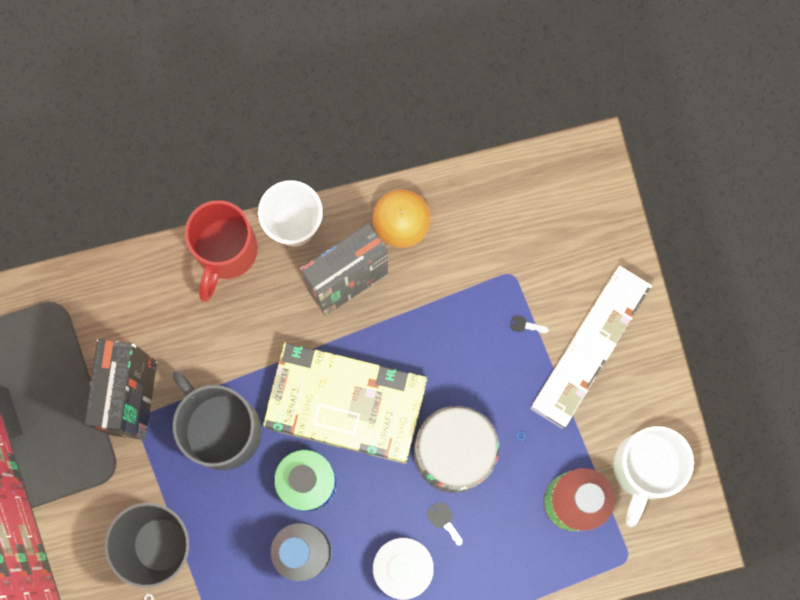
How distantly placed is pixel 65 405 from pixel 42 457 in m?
0.06

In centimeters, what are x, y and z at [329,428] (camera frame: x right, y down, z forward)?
(-7.8, 14.2, 191.5)

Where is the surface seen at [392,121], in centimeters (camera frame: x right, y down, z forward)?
(-1.2, -28.1, 272.4)

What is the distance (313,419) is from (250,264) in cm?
20.2

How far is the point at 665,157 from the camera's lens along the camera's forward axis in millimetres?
2717

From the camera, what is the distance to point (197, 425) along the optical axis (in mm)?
1972

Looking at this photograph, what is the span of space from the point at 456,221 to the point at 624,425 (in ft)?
1.00

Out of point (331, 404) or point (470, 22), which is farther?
point (470, 22)

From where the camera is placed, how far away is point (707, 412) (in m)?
2.66

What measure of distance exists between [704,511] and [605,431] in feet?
0.47

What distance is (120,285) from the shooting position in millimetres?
1999

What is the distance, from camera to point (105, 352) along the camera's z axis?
1.80 meters

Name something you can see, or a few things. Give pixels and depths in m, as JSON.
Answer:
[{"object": "cup", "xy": [290, 213], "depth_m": 2.007}, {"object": "key", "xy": [524, 325], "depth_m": 1.991}]

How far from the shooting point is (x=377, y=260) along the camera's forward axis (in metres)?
1.86

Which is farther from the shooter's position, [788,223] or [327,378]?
[788,223]

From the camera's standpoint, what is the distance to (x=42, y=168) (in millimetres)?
2711

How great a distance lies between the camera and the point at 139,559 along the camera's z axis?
6.402 ft

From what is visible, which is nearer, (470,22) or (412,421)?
(412,421)
